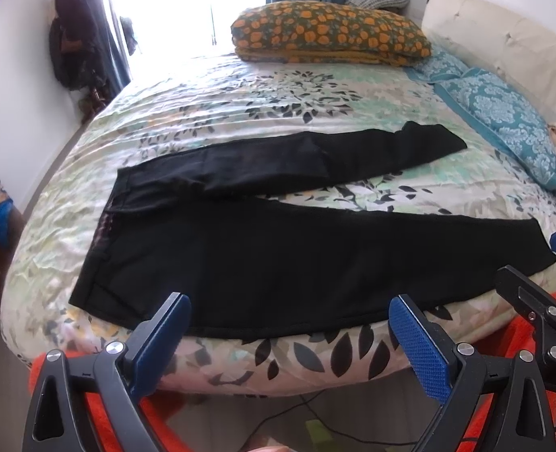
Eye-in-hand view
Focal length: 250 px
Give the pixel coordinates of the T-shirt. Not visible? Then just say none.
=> none
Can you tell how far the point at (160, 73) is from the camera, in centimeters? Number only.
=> 103.5
